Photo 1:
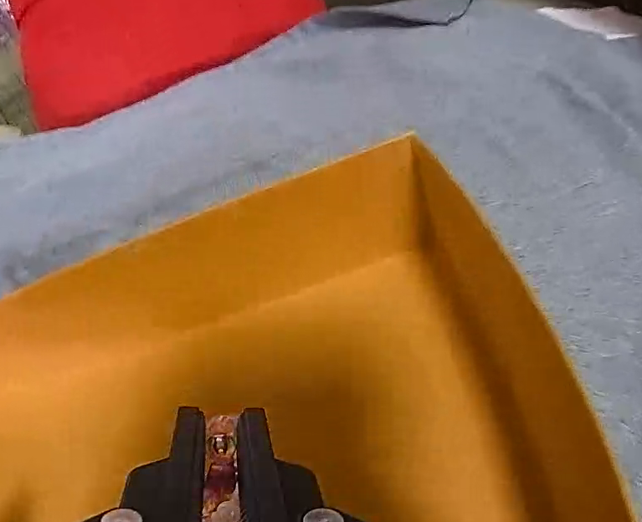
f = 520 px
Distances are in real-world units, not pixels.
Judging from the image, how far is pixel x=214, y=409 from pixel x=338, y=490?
2.6 inches
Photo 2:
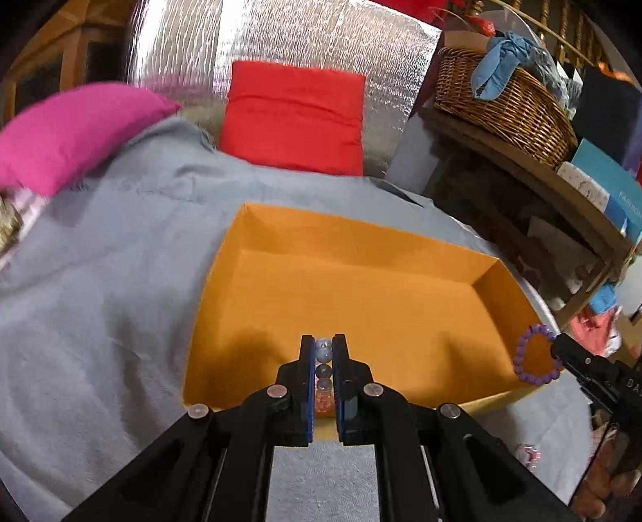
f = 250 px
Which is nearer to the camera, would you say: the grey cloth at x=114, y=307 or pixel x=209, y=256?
the grey cloth at x=114, y=307
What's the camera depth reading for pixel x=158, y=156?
13.1 inches
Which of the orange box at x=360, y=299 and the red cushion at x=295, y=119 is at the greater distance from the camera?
the red cushion
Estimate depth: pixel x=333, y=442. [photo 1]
7.2 inches
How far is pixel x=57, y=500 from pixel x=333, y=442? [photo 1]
5.1 inches
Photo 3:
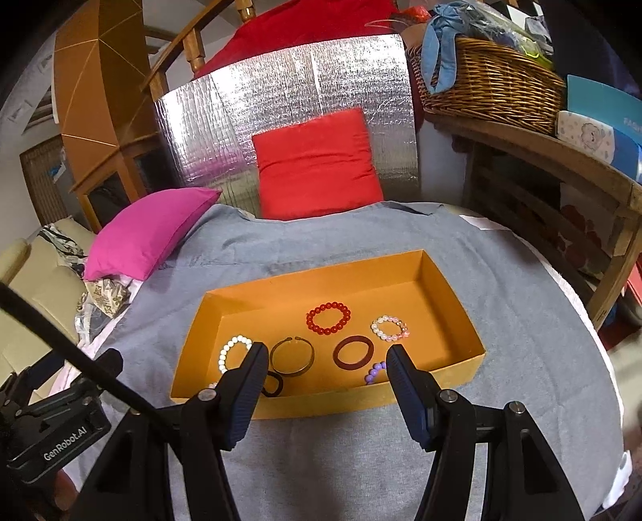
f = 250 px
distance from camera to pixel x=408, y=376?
3.5 inches
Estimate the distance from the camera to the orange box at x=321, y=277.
14.8 inches
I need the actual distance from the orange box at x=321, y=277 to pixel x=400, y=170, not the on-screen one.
28.4 inches
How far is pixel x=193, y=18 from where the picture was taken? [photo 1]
21.3 inches
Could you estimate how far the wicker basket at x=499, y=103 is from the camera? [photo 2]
15.9 inches
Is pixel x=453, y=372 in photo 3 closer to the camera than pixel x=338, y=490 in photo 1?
no
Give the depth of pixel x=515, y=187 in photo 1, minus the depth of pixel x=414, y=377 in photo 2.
1.9 inches
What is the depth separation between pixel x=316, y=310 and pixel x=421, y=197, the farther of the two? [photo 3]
23.3 inches
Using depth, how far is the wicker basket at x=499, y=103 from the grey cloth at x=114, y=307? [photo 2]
31.4 inches
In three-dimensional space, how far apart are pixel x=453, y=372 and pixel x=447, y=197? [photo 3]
37.8 inches
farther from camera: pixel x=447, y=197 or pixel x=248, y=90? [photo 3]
pixel x=447, y=197
